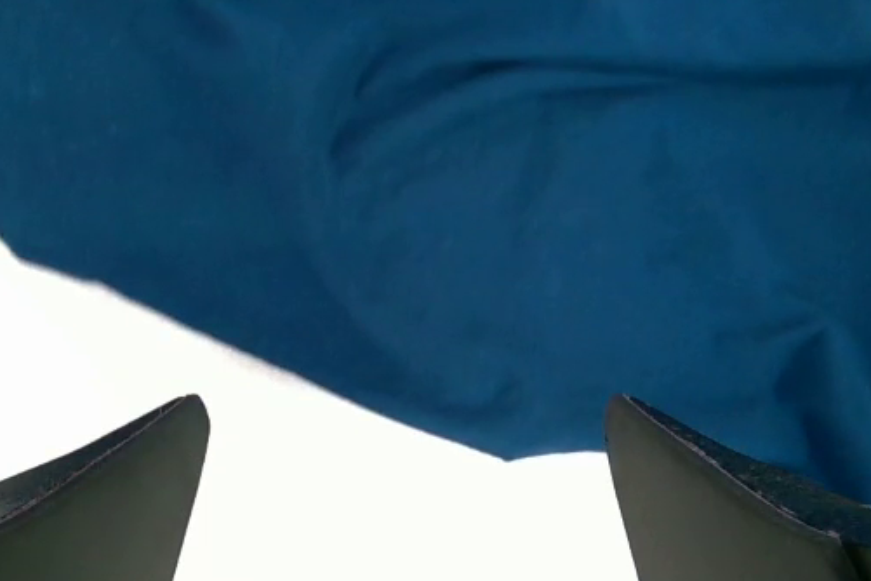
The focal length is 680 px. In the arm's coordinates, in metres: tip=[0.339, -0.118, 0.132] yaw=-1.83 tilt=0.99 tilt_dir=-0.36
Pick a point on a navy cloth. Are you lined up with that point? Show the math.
Navy cloth: pixel (498, 167)
Going straight down, the gripper lands at: (365, 407)
Offset right in the picture ~ 0.055 m
Offset up in the picture ~ 0.097 m
Picture right, in the arm's axes = (cos(yaw), sin(yaw)) = (cos(-1.83), sin(-1.83)) = (-0.256, -0.967)
Picture up, in the arm's axes = (-sin(yaw), cos(yaw)) = (0.967, -0.256)
Move = offset right * picture right + offset up * picture up = 0.055 * (-0.256, -0.967) + 0.097 * (0.967, -0.256) = (0.080, -0.078) m
New position = tip + move = (0.339, -0.118) + (0.080, -0.078) = (0.419, -0.196) m
Distance to move = sqrt(0.080**2 + (-0.078)**2) = 0.112 m
Lined up (within 0.02 m)? 0.112 >= 0.02, so no
